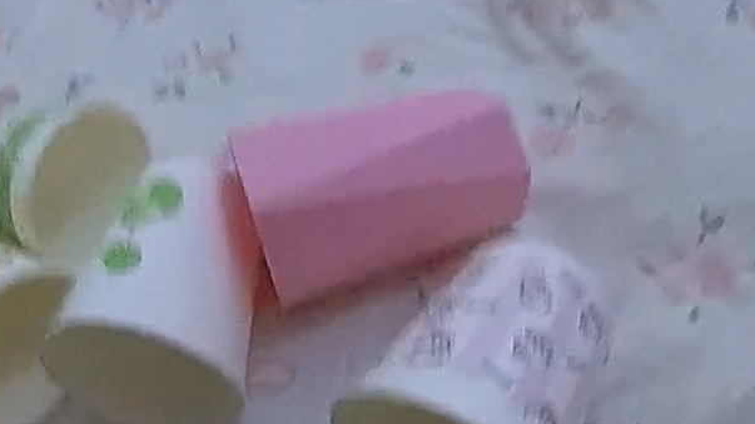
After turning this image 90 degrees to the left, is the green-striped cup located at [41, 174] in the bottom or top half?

bottom

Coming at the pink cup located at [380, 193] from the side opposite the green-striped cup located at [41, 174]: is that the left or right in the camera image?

right

